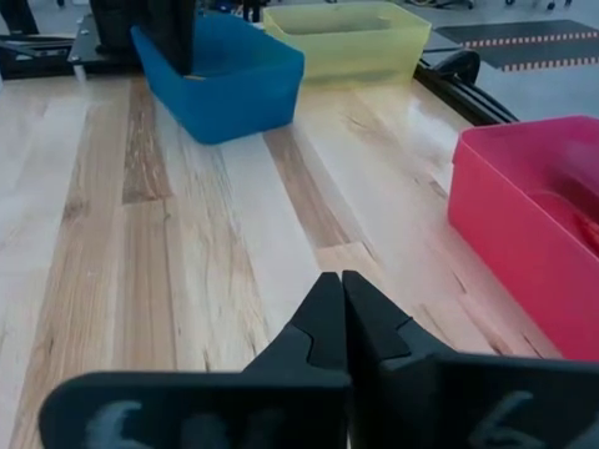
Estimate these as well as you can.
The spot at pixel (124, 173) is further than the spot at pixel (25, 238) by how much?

2.6 inches

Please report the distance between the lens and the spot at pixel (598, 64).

116.4 inches

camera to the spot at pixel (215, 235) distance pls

11.7 inches

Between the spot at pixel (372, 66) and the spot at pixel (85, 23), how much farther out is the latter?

3.6 inches

